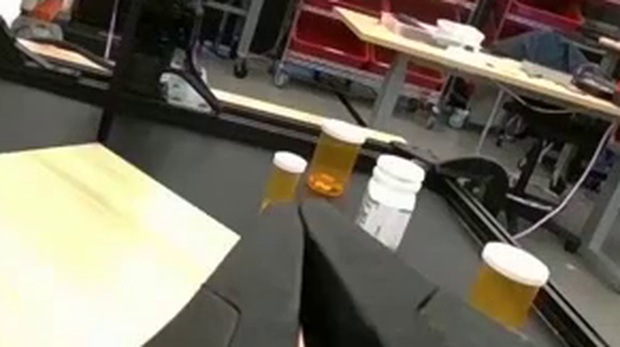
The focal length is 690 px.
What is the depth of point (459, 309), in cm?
6.9
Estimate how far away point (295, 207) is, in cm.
10.2
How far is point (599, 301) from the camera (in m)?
2.859
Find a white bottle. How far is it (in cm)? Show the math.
Pixel: (397, 179)
Endpoints: (364, 192), (413, 208)
Size in the image = sqrt((413 - 364)^2 + (208 - 192)^2) = 52 px
Real size ≈ 4.0 cm
Depth = focal length * real size / size in the image = 690 * 4.0 / 52 = 53.1 cm
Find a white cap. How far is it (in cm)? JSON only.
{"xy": [506, 256], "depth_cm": 49.2}
